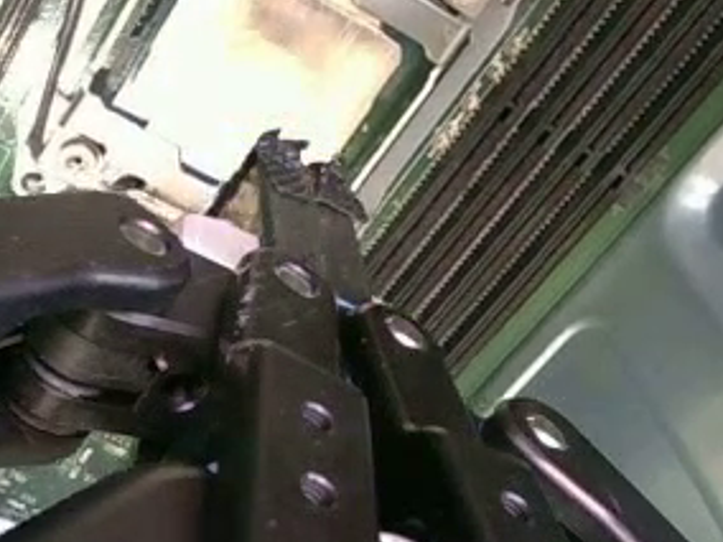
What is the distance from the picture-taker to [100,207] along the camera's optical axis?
0.11 meters

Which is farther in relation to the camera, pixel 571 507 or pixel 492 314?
pixel 492 314

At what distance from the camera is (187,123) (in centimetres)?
19.9

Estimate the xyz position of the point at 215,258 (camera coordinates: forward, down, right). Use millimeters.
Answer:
(127, -2, -19)

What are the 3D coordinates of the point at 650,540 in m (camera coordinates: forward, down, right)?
(0.114, 0.029, 0.031)

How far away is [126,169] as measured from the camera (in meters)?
0.20

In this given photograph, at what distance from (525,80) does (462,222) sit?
1.34 inches

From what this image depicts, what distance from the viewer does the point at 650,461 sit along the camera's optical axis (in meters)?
0.20

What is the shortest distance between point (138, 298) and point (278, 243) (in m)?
0.03

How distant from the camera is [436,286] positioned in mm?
234

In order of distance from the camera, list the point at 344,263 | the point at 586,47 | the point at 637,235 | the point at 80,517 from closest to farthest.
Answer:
the point at 80,517 → the point at 344,263 → the point at 586,47 → the point at 637,235

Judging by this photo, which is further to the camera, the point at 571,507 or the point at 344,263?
the point at 344,263

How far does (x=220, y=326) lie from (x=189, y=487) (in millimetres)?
32

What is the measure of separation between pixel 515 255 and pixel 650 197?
0.03 metres

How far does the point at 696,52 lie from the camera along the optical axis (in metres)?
0.21

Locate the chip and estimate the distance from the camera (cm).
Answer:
(260, 49), 19.3 cm

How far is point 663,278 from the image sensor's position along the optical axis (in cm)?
22.2

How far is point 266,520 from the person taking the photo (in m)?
0.08
